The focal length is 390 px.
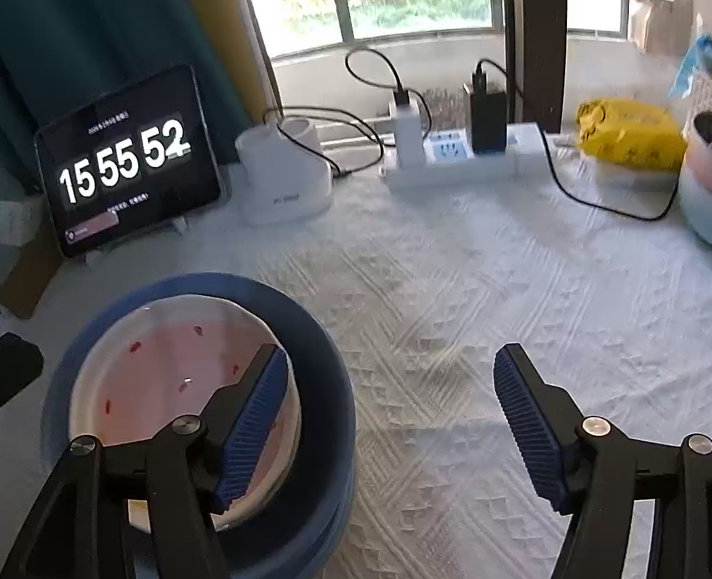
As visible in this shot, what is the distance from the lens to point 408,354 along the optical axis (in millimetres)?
263

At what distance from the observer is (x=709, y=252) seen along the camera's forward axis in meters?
0.24

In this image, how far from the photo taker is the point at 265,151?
1.220ft

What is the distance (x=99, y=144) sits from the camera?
0.36 metres

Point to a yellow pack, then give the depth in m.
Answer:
(627, 139), 0.283 m

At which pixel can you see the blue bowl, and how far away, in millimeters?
[327,382], 161 millimeters

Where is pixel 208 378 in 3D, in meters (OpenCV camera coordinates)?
(-0.082, 0.051, 0.200)

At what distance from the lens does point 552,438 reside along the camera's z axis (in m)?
0.07

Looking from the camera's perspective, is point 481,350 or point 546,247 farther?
point 546,247

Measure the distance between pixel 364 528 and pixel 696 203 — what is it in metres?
0.35

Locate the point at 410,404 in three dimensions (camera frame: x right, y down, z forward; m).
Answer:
(0.034, 0.075, 0.239)

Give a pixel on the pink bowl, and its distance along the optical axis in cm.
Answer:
(171, 376), 19.6 cm

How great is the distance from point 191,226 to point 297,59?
159.1 cm

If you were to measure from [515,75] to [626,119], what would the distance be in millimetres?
213

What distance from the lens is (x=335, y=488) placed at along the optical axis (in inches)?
5.22

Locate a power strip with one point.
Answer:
[459,157]

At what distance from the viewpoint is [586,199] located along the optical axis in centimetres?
31.9

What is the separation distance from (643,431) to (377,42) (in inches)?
74.89

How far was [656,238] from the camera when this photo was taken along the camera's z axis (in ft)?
0.88

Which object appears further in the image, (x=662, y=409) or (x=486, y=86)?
(x=486, y=86)

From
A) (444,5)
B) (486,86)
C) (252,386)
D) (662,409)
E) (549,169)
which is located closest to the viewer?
(252,386)

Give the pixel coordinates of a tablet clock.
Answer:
(127, 164)
